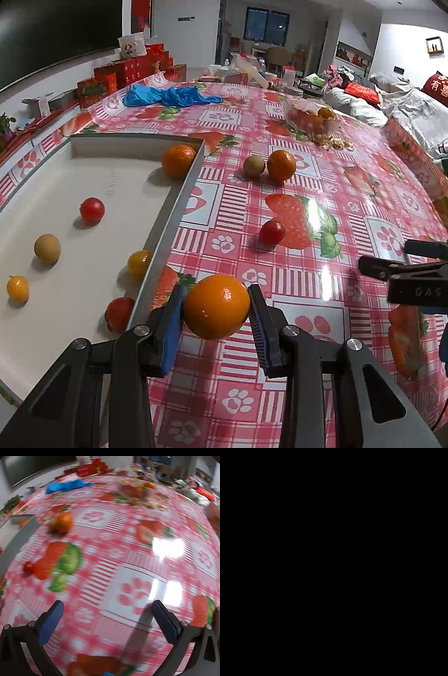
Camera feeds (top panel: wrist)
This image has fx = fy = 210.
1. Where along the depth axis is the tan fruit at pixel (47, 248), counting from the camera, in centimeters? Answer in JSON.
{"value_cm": 12.9}
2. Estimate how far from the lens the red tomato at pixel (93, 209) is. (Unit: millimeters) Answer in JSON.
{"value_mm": 165}
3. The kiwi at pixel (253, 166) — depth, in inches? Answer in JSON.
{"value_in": 9.3}
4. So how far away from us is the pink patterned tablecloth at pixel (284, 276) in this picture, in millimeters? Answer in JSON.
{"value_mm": 167}
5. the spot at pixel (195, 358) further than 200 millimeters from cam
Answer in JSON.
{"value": false}
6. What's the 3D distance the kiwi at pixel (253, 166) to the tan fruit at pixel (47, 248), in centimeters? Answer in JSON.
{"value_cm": 22.5}
